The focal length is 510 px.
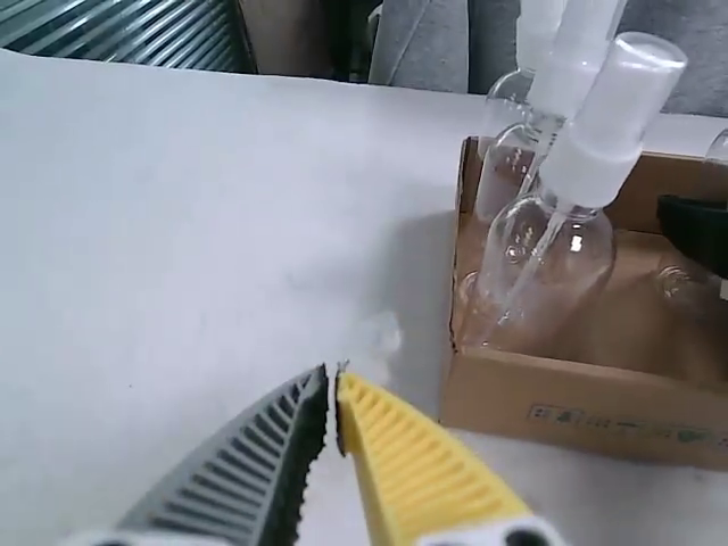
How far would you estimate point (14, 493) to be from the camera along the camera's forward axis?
0.618 feet

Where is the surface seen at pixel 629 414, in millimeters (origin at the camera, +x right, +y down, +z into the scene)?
(92, 49, 179)

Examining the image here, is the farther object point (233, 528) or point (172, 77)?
point (172, 77)

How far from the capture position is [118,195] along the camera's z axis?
1.012 feet

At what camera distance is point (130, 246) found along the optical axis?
27.9cm

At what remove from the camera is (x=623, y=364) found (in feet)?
0.771

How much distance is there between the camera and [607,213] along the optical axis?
297mm

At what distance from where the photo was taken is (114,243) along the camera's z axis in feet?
0.918

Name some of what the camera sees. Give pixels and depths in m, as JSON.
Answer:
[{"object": "box", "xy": [592, 394], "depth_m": 0.174}]

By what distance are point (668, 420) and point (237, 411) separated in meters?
0.162

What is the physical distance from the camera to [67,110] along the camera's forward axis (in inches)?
14.70

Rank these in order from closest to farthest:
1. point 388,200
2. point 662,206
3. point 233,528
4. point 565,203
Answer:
point 233,528 → point 565,203 → point 662,206 → point 388,200

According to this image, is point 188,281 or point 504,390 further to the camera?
point 188,281

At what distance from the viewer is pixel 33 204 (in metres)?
0.301

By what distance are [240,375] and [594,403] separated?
141mm

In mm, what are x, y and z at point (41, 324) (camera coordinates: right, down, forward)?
(-152, 24, 241)

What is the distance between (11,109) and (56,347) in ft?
0.778

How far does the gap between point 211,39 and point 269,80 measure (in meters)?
0.511
